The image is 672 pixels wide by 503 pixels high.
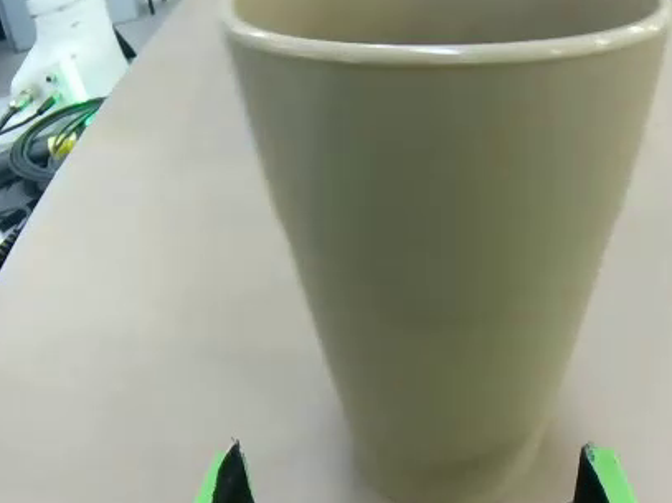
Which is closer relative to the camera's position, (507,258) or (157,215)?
(507,258)

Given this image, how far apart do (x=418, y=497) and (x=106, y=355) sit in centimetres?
16.0

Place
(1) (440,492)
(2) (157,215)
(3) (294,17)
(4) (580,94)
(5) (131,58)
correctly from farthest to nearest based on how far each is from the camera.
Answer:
1. (5) (131,58)
2. (2) (157,215)
3. (1) (440,492)
4. (3) (294,17)
5. (4) (580,94)

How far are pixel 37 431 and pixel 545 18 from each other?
0.248 m

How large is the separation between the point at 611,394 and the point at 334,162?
0.169 m

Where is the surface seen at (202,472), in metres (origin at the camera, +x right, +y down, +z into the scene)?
(-0.051, 0.081, 0.210)

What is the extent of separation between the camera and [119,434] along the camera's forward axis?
227mm

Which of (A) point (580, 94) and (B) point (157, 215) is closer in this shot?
(A) point (580, 94)

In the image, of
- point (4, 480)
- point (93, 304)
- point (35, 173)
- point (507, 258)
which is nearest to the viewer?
point (507, 258)

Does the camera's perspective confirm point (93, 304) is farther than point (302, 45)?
Yes

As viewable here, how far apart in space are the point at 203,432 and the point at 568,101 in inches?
7.47

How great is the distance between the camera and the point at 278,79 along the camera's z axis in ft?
0.305

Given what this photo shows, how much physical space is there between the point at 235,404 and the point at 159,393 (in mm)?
36

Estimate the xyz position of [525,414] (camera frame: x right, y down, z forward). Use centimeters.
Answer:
(4.9, 4.2, 14.6)

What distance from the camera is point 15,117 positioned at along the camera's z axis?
76.2 cm

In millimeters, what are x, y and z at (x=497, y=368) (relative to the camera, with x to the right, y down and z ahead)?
(35, 26, 126)

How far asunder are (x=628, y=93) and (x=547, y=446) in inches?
5.86

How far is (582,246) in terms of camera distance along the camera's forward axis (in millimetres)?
109

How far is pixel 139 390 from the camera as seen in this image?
24.5cm

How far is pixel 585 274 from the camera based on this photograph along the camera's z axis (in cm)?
11.8

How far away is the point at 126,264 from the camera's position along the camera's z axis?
0.312 metres

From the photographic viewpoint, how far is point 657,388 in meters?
0.207

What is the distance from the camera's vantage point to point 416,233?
0.330 feet
